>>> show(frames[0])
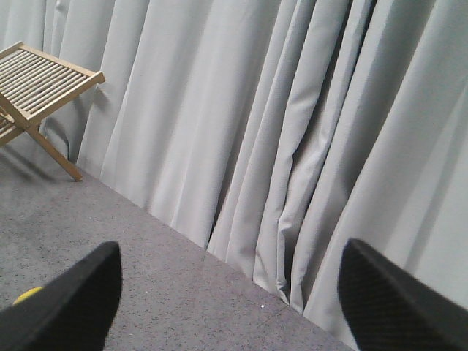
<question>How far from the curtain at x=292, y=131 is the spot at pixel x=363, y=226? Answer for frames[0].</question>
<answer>7.5in</answer>
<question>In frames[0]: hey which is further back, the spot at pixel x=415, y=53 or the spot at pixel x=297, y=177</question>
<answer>the spot at pixel x=297, y=177</answer>
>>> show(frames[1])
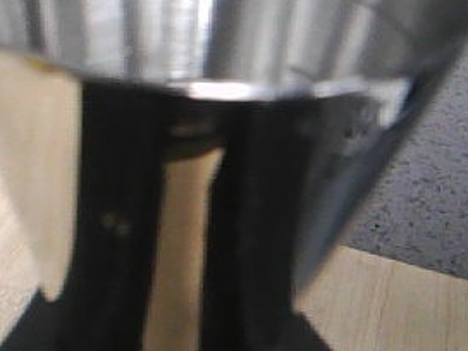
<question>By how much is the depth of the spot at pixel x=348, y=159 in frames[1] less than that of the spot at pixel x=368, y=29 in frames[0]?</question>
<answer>19.3in</answer>
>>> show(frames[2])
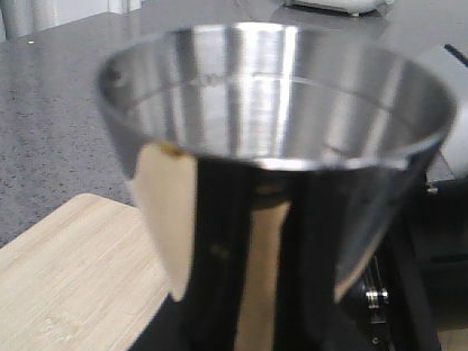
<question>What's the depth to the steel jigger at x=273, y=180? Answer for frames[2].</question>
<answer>2.3in</answer>
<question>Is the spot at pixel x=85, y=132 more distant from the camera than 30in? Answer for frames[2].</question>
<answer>no</answer>
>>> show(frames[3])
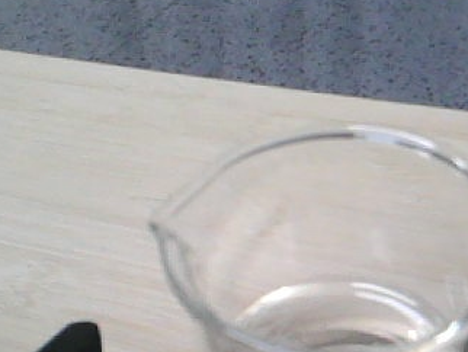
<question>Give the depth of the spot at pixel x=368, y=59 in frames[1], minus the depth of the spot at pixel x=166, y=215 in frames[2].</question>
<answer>1.4in</answer>
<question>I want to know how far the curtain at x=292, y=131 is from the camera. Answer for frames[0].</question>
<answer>24.0in</answer>
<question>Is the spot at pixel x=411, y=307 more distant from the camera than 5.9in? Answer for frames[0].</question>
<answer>no</answer>
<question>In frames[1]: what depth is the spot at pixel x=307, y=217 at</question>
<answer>2.6in</answer>
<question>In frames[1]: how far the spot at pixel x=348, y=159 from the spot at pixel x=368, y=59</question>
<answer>1.8in</answer>
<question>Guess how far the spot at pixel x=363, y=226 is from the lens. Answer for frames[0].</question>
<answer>22.2in</answer>
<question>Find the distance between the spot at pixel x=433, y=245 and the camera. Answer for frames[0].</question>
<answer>21.4in</answer>
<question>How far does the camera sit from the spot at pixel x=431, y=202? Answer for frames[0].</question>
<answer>21.3in</answer>
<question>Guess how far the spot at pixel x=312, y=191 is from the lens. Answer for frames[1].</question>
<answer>2.5in</answer>
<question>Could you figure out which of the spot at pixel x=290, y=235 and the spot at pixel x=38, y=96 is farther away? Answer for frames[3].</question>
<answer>the spot at pixel x=38, y=96</answer>
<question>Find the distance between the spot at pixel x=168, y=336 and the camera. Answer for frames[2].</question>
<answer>3.2in</answer>
